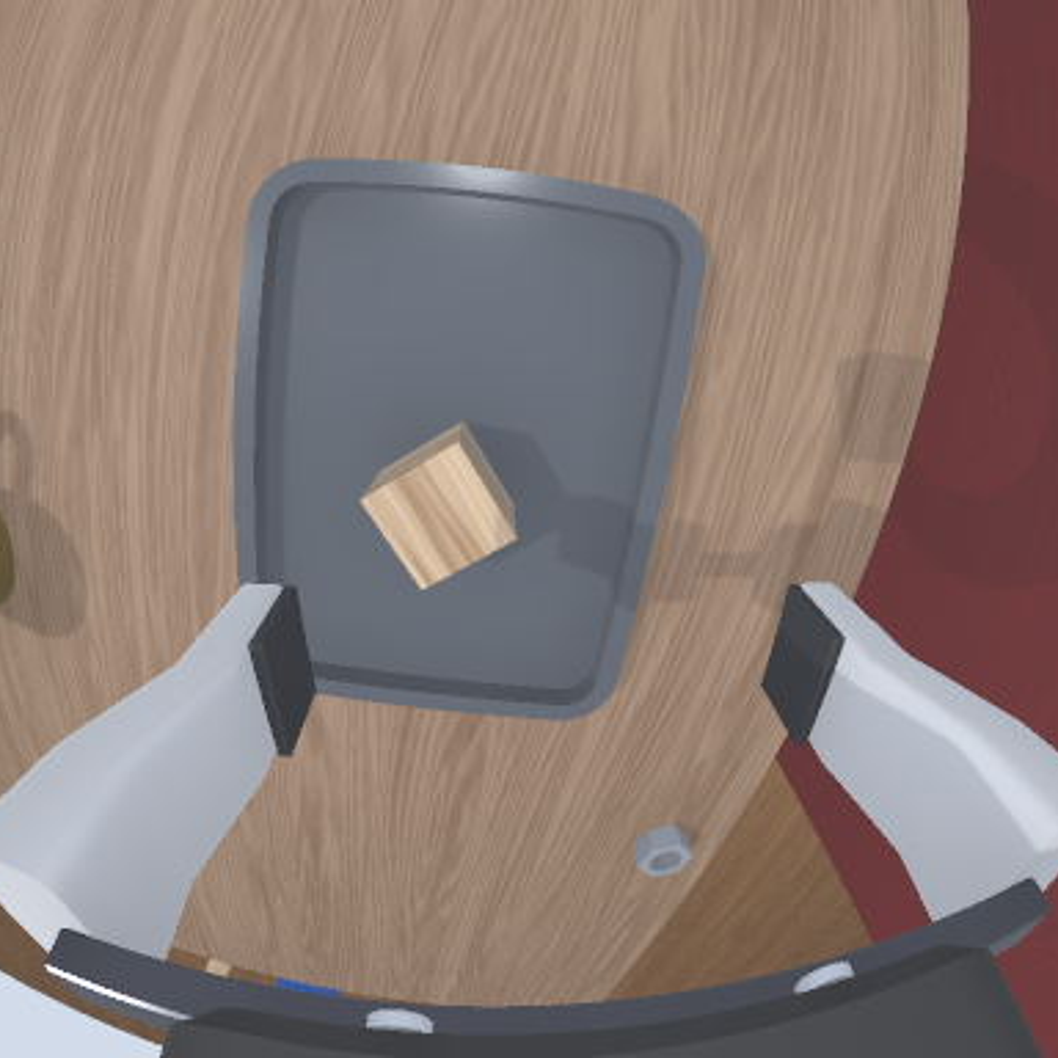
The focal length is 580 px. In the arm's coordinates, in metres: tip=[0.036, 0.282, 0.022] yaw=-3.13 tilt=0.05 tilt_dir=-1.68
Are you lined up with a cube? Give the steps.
Cube: at (442, 508)
Going straight down, the gripper lands at: (521, 486)
Error right in the picture ~ -0.023 m
Error up in the picture ~ 0.003 m
Picture right, in the arm's axes = (cos(yaw), sin(yaw)) = (cos(-3.13), sin(-3.13)) = (-1.000, -0.012)
Picture up, in the arm's axes = (-sin(yaw), cos(yaw)) = (0.012, -1.000)
Move = error right * picture right + error up * picture up = -0.023 * (-1.000, -0.012) + 0.003 * (0.012, -1.000) = (0.023, -0.003) m
Goal = tip + move = (0.036, 0.282) + (0.023, -0.003) = (0.059, 0.279) m
Distance to move = sqrt(0.023**2 + (-0.003)**2) = 0.023 m
Lined up (within 0.02 m)? 0.023 >= 0.02, so no
